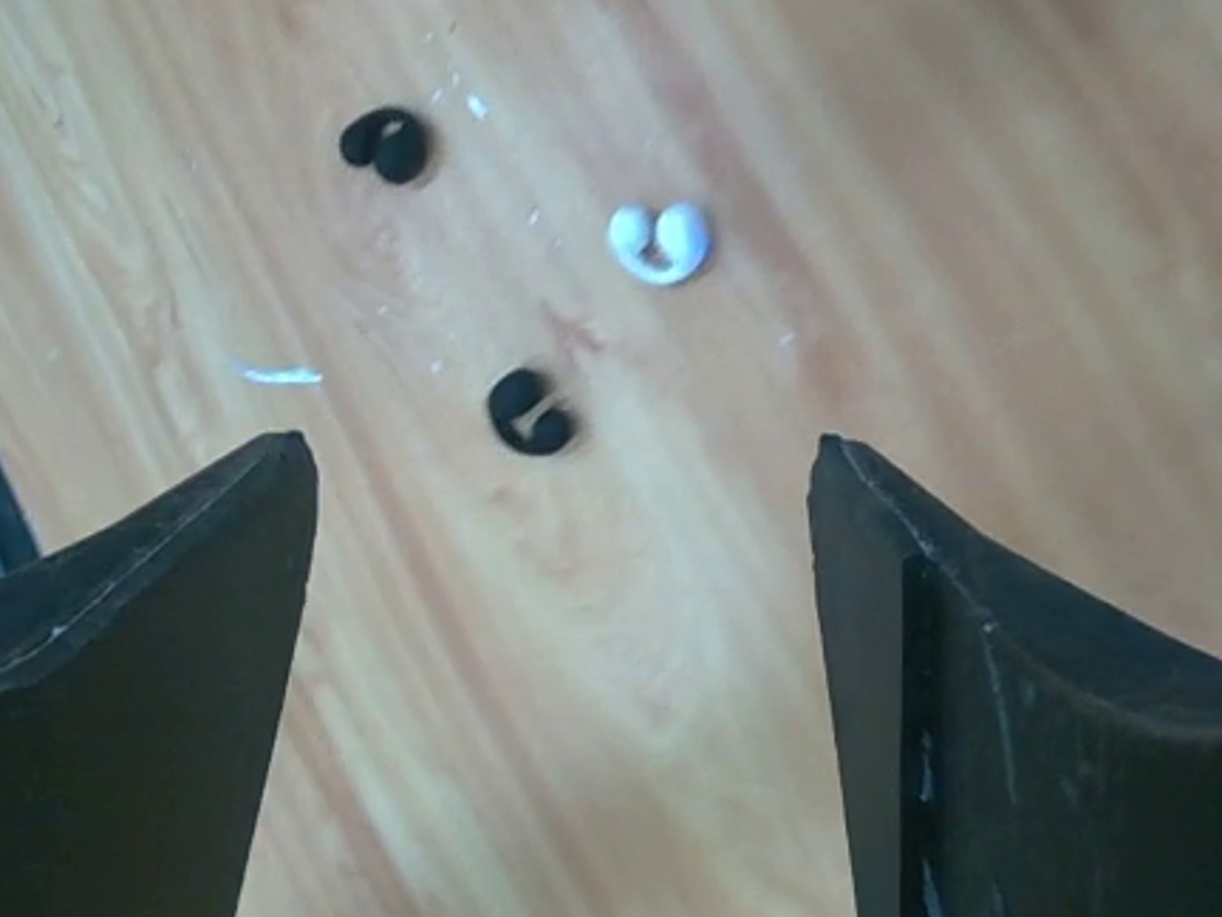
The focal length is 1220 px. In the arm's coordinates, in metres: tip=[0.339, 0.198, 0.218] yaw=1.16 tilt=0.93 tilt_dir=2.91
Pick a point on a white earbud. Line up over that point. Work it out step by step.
White earbud: pixel (654, 241)
Spot straight below the gripper: (752, 403)
Gap right in the picture ≈ -0.027 m
Gap up in the picture ≈ 0.046 m
Picture right, in the arm's axes = (cos(yaw), sin(yaw)) = (cos(1.16), sin(1.16)) = (0.399, 0.917)
Picture up, in the arm's axes = (-sin(yaw), cos(yaw)) = (-0.917, 0.399)
Move = gap right × picture right + gap up × picture up = -0.027 × (0.399, 0.917) + 0.046 × (-0.917, 0.399) = (-0.053, -0.006) m
New position = tip + move = (0.339, 0.198) + (-0.053, -0.006) = (0.286, 0.192) m
Length of the move = √((-0.053)² + (-0.006)²) = 0.053 m
Already lined up (within 0.02 m)? 0.053 ≥ 0.02, so no
